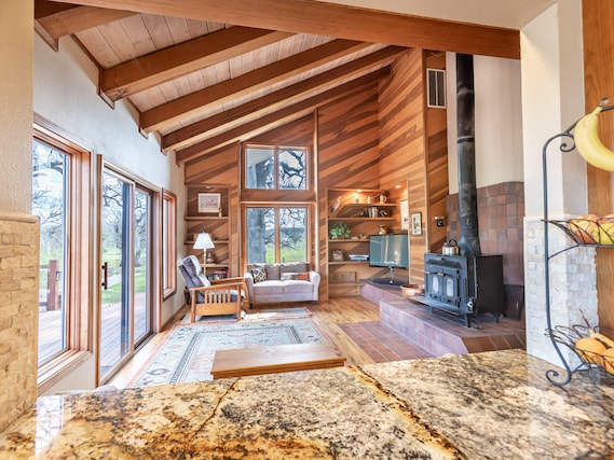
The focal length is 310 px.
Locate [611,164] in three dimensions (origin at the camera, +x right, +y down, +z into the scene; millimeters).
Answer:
(883, -191, 894)

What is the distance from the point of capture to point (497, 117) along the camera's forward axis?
3.85 m

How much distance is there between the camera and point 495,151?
385cm

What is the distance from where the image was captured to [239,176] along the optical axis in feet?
20.6

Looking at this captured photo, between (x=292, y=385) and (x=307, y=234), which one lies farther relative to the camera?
(x=307, y=234)

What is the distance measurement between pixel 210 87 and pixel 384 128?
3.96m

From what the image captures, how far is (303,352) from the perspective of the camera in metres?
2.24

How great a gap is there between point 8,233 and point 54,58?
67.6 inches

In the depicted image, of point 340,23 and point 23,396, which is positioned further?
point 340,23

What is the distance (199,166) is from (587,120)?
6.06m

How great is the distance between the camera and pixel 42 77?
1.83 m

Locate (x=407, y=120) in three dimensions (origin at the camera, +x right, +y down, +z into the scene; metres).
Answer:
(1.77, -1.94, 5.49)

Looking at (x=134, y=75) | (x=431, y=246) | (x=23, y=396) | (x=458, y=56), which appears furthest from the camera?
(x=431, y=246)

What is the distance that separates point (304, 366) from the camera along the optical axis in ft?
6.74

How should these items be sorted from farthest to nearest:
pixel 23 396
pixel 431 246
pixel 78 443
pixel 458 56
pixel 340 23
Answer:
1. pixel 431 246
2. pixel 458 56
3. pixel 340 23
4. pixel 23 396
5. pixel 78 443

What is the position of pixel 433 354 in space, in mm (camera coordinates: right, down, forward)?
(1323, 1311, 3254)

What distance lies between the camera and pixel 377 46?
5.04 metres

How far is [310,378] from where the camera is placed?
0.99 meters

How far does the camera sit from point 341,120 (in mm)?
6630

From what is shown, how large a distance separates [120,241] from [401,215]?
4576 mm

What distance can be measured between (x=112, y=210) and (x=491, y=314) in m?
4.21

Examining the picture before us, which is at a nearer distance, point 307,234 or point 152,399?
point 152,399

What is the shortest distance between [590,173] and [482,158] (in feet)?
10.6
